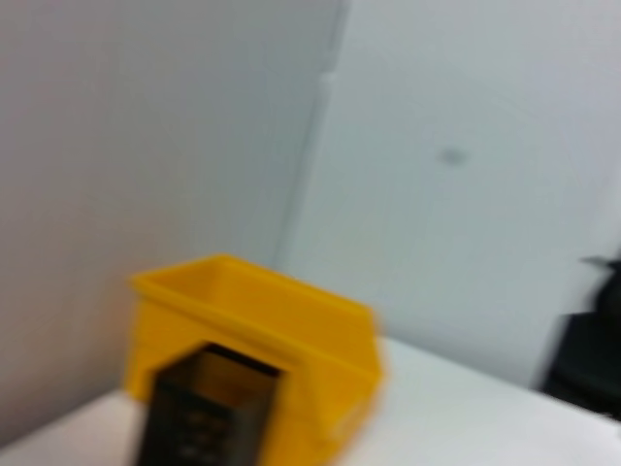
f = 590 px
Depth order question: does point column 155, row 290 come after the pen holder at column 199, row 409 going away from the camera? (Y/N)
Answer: Y
